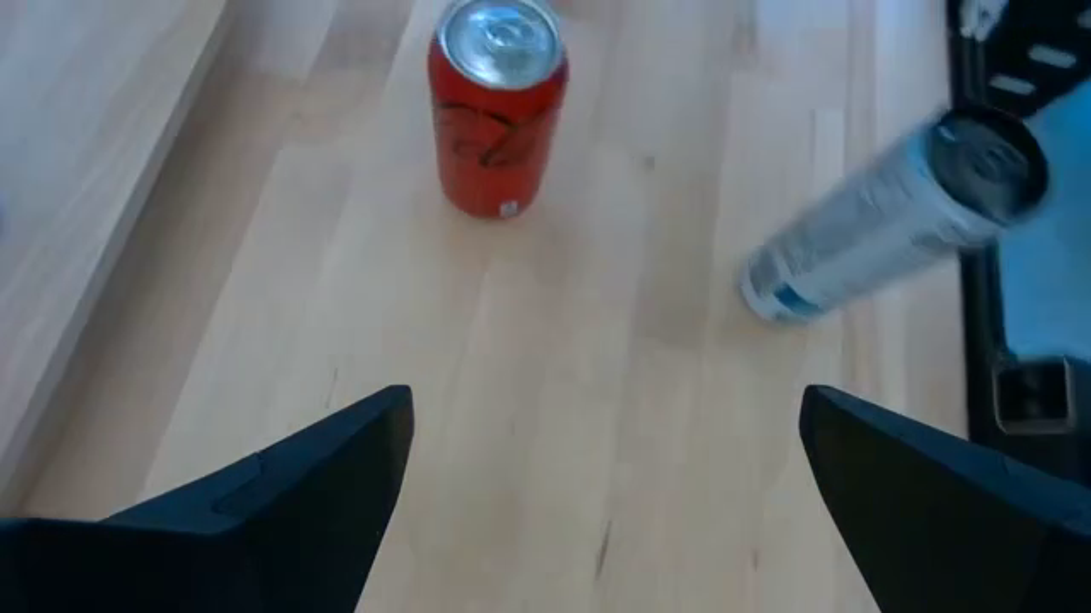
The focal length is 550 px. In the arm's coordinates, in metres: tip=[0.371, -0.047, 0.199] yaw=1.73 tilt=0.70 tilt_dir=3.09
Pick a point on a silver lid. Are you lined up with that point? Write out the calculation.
Silver lid: pixel (502, 45)
Where the gripper would land if lowered vertically: (506, 470)
Offset right in the image ≈ -0.018 m
Offset up in the image ≈ 0.167 m
Image right, in the arm's axes = (cos(yaw), sin(yaw)) = (cos(1.73), sin(1.73)) = (-0.159, 0.987)
Image up, in the arm's axes = (-sin(yaw), cos(yaw)) = (-0.987, -0.159)
Move = offset right × image right + offset up × image up = -0.018 × (-0.159, 0.987) + 0.167 × (-0.987, -0.159) = (-0.162, -0.044) m
Goal = tip + move = (0.371, -0.047) + (-0.162, -0.044) = (0.209, -0.091) m
Distance to move = √((-0.162)² + (-0.044)²) = 0.168 m
Lined up (within 0.02 m)? 0.168 ≥ 0.02, so no
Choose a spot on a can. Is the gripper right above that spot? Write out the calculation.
Can: pixel (952, 186)
Where the gripper would land if lowered vertically: (506, 470)
Offset right in the image ≈ 0.158 m
Offset up in the image ≈ 0.098 m
Image right, in the arm's axes = (cos(yaw), sin(yaw)) = (cos(1.73), sin(1.73)) = (-0.159, 0.987)
Image up, in the arm's axes = (-sin(yaw), cos(yaw)) = (-0.987, -0.159)
Move = offset right × image right + offset up × image up = 0.158 × (-0.159, 0.987) + 0.098 × (-0.987, -0.159) = (-0.122, 0.140) m
Goal = tip + move = (0.371, -0.047) + (-0.122, 0.140) = (0.249, 0.093) m
Distance to move = √((-0.122)² + 0.140²) = 0.186 m
Lined up (within 0.02 m)? 0.186 ≥ 0.02, so no
